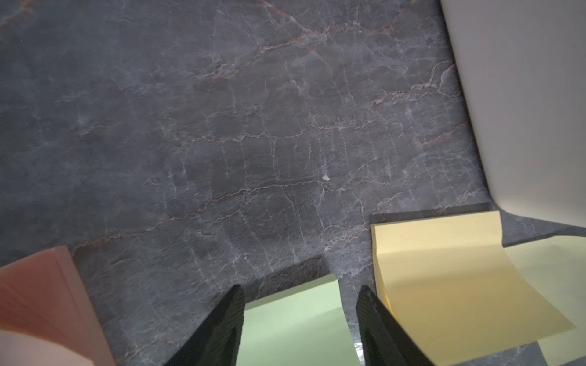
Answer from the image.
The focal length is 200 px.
What's the depth to pixel (x=121, y=113)?
(A) 20.3 cm
(B) 11.6 cm
Answer:
(B) 11.6 cm
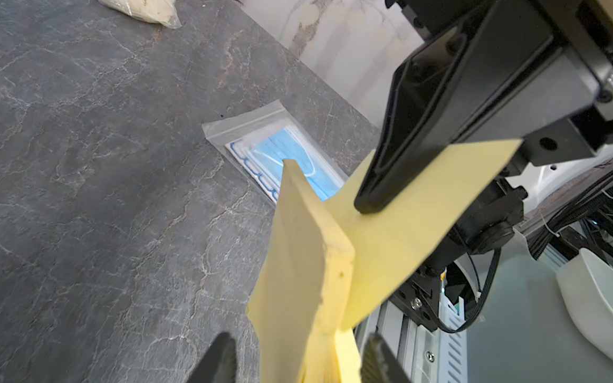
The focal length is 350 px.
What's the depth to pixel (x=42, y=156)?
(A) 27.6 cm
(B) 53.6 cm
Answer:
(A) 27.6 cm
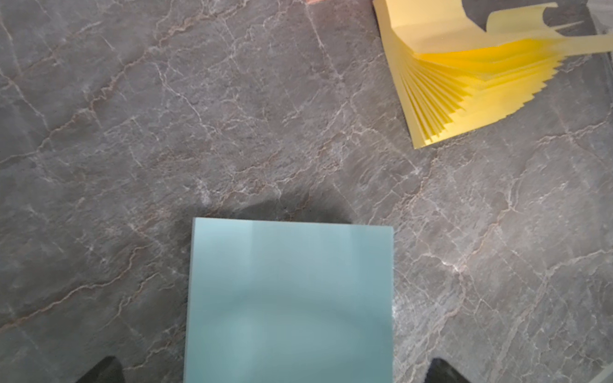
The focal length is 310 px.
What's the depth to pixel (x=428, y=300)?
(A) 31.9 cm
(B) 16.3 cm
Answer:
(B) 16.3 cm
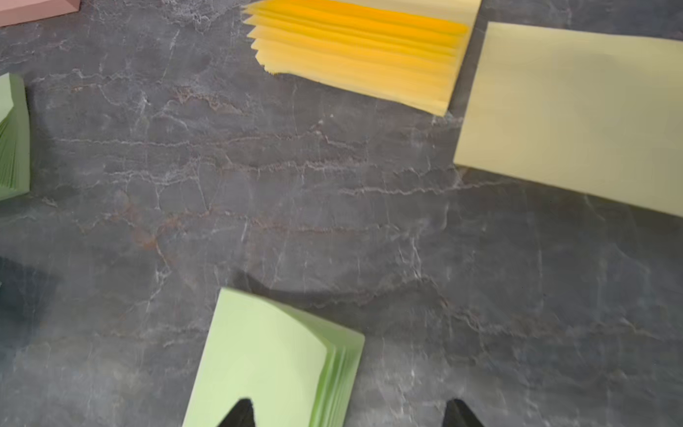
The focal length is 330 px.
What's the depth to pixel (x=614, y=188)?
(A) 14.1 cm
(B) 7.5 cm
Answer:
(A) 14.1 cm
